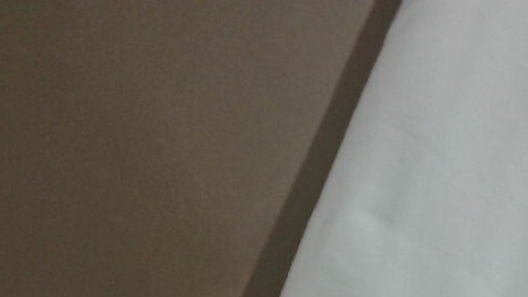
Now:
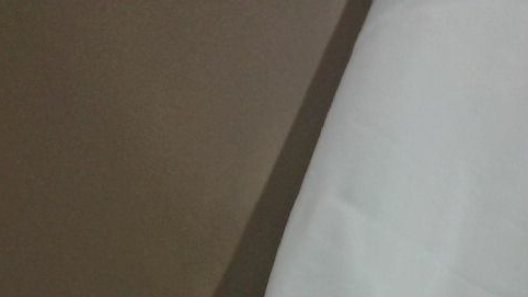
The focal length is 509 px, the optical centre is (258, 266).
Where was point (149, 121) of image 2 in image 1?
[155, 120]
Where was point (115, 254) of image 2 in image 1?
[114, 271]
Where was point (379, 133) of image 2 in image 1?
[414, 136]
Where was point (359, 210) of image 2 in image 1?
[391, 224]
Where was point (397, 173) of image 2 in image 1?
[433, 182]
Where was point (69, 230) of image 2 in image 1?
[62, 243]
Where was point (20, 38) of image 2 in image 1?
[10, 26]
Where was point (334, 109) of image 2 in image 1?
[364, 109]
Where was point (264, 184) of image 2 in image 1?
[284, 193]
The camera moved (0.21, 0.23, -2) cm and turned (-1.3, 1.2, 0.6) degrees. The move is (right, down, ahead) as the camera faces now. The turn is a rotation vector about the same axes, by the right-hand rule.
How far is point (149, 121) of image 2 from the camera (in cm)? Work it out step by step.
Same point in image 1: (155, 120)
Lens distortion: small
Without the rotation = (155, 120) rotated by (1.3, -1.2, -0.6) degrees = (142, 108)
Shift in y = 108 - 121 = -13 px
Pixels from centre = 108 - 266 = -158 px
Depth = (focal length * move down - pixels from centre * move ahead) / shift = (509 * 0.23 - (-158) * (-2)) / (-13) = (117.07 - 316) / (-13) = -198.93 / (-13) = 15.3 cm
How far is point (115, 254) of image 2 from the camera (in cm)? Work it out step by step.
Same point in image 1: (114, 271)
Lens distortion: small
Without the rotation = (114, 271) rotated by (1.3, -1.2, -0.6) degrees = (102, 261)
Shift in x = 102 - 115 = -13 px
Pixels from centre = 102 - 258 = -156 px
Depth = (focal length * move right - pixels from centre * move ahead) / shift = (509 * 0.21 - (-156) * (-2)) / (-13) = (106.89 - 312) / (-13) = -205.11 / (-13) = 15.8 cm
